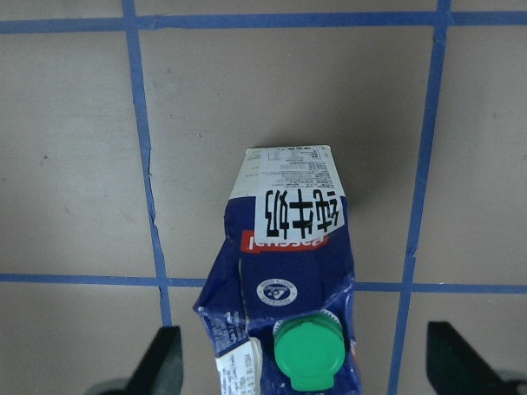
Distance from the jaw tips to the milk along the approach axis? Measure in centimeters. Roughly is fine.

4

